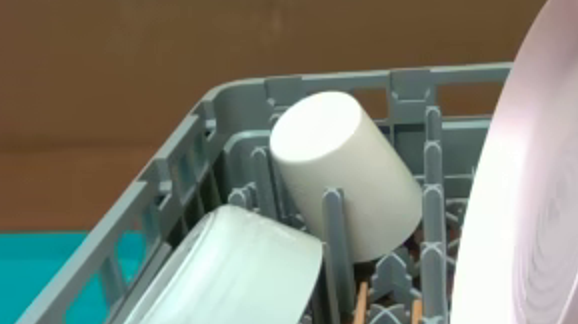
What is the distance between the camera and the spot at pixel [179, 201]? Roughly is fine. Write numbers in words. -> forty centimetres
depth check: the spot at pixel [195, 191] vs the spot at pixel [239, 165], which is farther -> the spot at pixel [239, 165]
Say which is nearer to the lens: the spot at pixel [561, 259] or the spot at pixel [197, 111]. -> the spot at pixel [561, 259]
What's the camera depth reading for the spot at pixel [225, 93]? Roughly is fine. Write numbers in words. -> forty-nine centimetres
What's the depth of the spot at pixel [419, 109] in this frame? Roughly is fine. Write numbers in words. -> forty-eight centimetres
